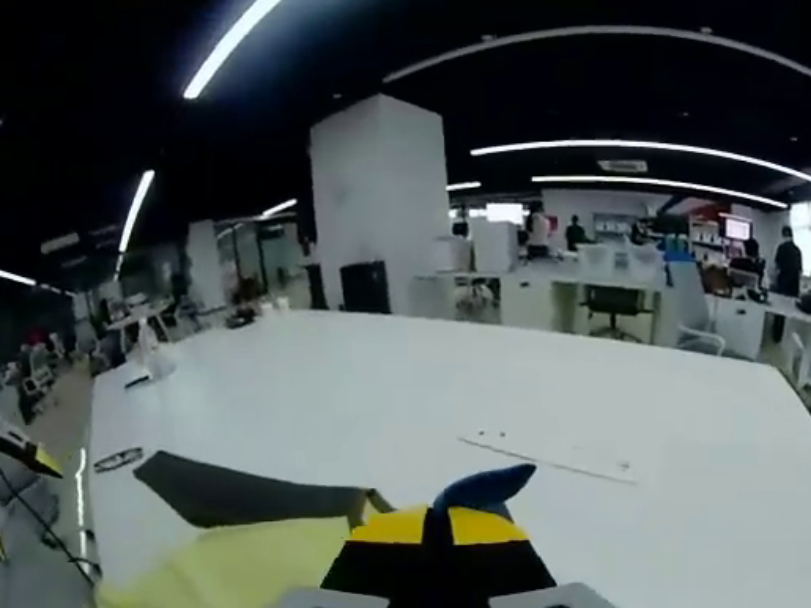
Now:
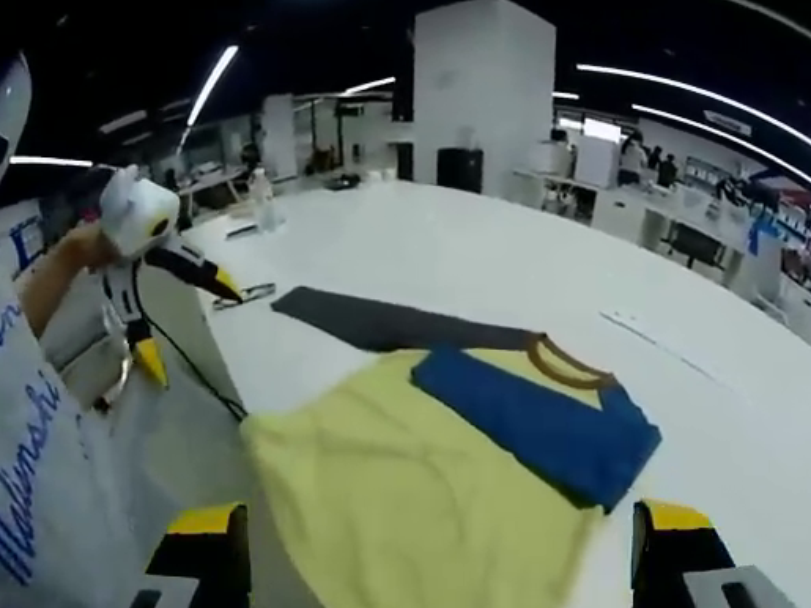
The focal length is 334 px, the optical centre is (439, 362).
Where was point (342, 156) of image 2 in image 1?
[266, 282]
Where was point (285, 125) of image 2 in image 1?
[210, 252]
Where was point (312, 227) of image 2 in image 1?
[194, 376]
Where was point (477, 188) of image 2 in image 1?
[383, 301]
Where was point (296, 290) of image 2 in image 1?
[156, 455]
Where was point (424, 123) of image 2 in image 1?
[326, 242]
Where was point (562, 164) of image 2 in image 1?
[462, 258]
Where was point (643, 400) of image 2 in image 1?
hidden
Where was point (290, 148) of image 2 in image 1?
[216, 277]
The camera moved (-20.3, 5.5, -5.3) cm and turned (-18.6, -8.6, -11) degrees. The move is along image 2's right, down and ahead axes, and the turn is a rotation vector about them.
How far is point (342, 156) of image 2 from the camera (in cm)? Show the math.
Match in image 1: (266, 282)
Lens distortion: too large to triangulate
Depth ≈ 508.1 cm
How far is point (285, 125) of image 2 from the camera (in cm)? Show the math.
Match in image 1: (210, 252)
Lens distortion: too large to triangulate
Depth ≈ 433.9 cm
